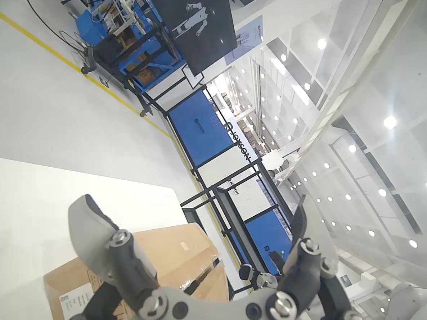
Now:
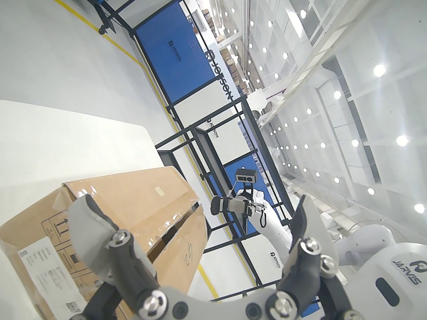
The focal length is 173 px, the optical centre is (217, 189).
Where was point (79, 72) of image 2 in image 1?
[122, 145]
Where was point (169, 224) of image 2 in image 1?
[191, 279]
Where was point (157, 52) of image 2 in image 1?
[185, 127]
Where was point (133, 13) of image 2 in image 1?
[167, 100]
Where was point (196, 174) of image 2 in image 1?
[217, 231]
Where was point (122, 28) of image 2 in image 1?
[158, 111]
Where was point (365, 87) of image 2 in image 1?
[379, 138]
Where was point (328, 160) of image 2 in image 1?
[357, 212]
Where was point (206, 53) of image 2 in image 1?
[225, 125]
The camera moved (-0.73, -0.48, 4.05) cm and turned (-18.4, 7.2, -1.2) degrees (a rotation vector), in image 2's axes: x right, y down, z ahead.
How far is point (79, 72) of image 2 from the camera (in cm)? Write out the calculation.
In image 1: (122, 145)
Lens distortion: too large to triangulate
Depth ≈ 135.7 cm
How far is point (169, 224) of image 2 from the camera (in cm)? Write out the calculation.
In image 1: (191, 279)
Lens distortion: small
Without the rotation = (191, 279) rotated by (18.4, -7.2, 1.2) degrees = (171, 217)
Shift in y = 217 - 224 = -7 px, too small to triangulate
Depth ≈ 28.7 cm
